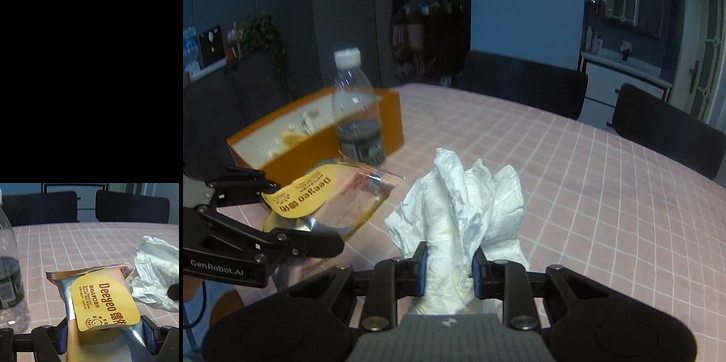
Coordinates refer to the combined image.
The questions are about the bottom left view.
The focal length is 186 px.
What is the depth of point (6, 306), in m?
0.226
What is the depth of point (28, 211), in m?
0.683
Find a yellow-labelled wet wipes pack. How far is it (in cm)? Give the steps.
Position in the image: (101, 298)
Edges: (73, 306), (130, 294)
Span in the image = √((130 − 73)² + (306 − 294)²) = 58 px
True span ≈ 4.1 cm
Depth = focal length × true span ÷ span in the image = 186 × 4.1 ÷ 58 = 13.1 cm
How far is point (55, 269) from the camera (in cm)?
44.6
